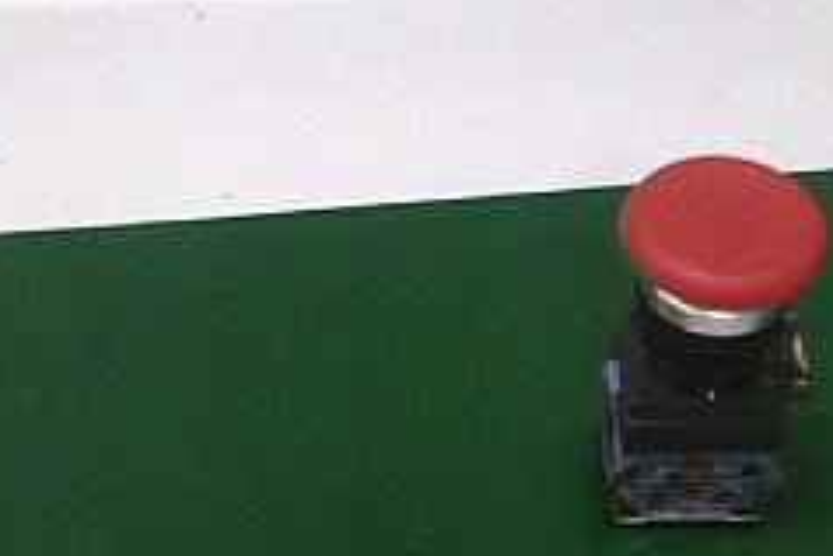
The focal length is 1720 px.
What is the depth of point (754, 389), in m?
0.332
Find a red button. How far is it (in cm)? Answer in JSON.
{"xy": [715, 229], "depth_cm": 32.2}
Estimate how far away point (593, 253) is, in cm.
41.3
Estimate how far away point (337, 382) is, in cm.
38.3
